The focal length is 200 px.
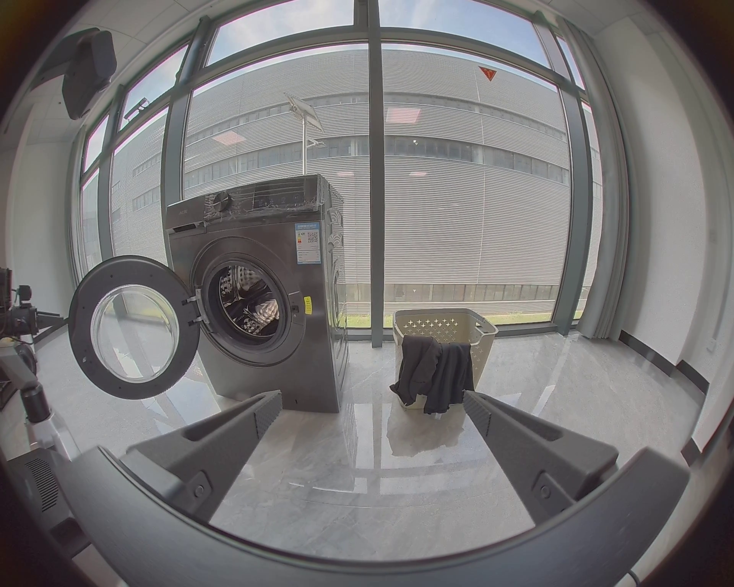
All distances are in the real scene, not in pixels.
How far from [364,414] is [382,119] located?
136.4 cm

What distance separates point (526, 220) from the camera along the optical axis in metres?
1.048

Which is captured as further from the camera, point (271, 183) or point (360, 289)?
point (360, 289)

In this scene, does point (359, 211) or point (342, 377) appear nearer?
point (342, 377)

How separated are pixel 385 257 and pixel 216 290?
2.900 ft

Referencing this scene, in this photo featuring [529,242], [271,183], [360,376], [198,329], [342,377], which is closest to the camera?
[271,183]

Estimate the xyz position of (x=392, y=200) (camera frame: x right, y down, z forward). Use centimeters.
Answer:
(14.3, -53.3, 105.7)

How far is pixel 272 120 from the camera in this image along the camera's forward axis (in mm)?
893

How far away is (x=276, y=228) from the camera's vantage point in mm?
491

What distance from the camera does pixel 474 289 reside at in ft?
4.000

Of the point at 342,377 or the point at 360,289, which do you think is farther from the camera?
the point at 360,289

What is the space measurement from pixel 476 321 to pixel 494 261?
1.984 feet

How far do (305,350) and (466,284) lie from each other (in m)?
1.066

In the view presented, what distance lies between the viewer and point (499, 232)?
3.561 ft

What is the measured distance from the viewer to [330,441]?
59.9 centimetres

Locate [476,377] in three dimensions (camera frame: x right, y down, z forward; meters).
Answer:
(0.432, 0.329, 0.691)

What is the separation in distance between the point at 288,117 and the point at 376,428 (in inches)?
65.43

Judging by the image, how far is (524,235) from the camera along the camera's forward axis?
3.547ft

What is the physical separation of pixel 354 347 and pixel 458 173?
121.7 cm

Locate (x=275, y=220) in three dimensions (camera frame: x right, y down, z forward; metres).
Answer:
(-0.246, -0.197, 0.483)

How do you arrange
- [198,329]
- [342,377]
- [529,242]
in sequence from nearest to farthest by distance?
[198,329] < [342,377] < [529,242]

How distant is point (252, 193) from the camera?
0.461 meters

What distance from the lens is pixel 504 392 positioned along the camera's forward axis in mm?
758
